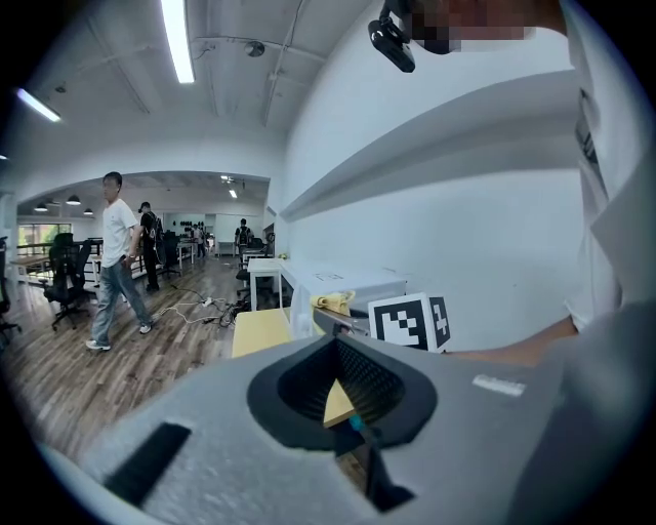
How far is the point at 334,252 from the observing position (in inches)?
43.08

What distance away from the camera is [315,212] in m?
1.415

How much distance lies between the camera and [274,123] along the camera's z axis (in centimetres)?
208.7

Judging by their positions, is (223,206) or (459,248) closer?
(459,248)

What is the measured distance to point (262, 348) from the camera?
0.465m

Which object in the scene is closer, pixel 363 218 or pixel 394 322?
pixel 394 322

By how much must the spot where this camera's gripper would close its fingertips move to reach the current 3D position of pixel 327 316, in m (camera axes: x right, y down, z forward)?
(-0.013, 0.032, 0.119)

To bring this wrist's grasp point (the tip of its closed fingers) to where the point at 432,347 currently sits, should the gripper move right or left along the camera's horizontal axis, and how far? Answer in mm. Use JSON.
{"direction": "right", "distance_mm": 89}

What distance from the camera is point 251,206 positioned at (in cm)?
458.9

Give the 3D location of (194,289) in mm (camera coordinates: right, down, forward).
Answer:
(-2750, 585, 2486)

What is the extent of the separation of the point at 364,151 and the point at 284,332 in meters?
0.821

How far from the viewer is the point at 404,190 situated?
57.6 cm

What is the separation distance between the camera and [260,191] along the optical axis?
4.546m

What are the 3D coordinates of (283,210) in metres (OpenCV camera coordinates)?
(-0.665, -0.699, 2.052)

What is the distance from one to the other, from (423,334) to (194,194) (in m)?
6.329

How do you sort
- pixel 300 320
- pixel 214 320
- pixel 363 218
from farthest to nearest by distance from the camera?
pixel 214 320 > pixel 363 218 > pixel 300 320

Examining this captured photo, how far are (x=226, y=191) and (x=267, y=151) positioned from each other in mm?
3099

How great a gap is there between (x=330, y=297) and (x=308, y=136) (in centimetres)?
159.0

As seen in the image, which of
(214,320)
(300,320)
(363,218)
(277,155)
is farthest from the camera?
(277,155)

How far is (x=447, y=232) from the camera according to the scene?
435 mm

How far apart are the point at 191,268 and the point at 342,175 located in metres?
5.480

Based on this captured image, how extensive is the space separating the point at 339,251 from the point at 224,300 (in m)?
2.364

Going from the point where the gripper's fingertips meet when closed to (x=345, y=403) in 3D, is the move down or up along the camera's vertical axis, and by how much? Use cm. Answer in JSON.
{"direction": "down", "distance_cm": 28.0}

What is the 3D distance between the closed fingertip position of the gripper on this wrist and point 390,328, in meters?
0.071

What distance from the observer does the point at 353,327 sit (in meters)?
0.191

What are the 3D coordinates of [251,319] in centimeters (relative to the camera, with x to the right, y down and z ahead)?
(-36.7, 27.2, 64.4)

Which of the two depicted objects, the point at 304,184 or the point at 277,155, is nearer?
the point at 304,184
